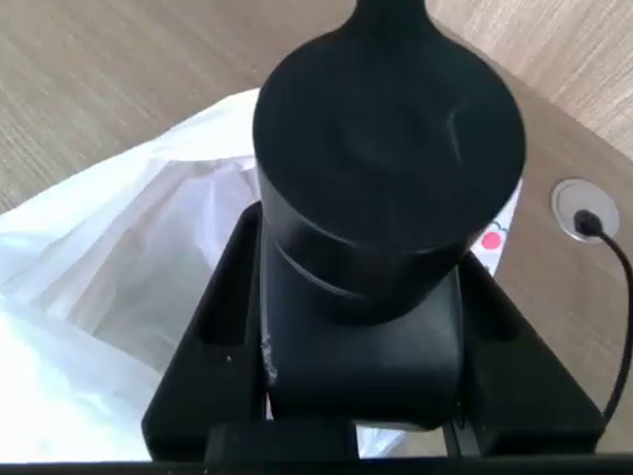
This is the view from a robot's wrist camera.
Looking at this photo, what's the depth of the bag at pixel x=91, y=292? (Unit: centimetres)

27.9

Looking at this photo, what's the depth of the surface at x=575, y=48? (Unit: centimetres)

31.1

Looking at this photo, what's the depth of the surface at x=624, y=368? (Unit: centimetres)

31.3

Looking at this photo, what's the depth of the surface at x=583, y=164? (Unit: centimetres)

36.8

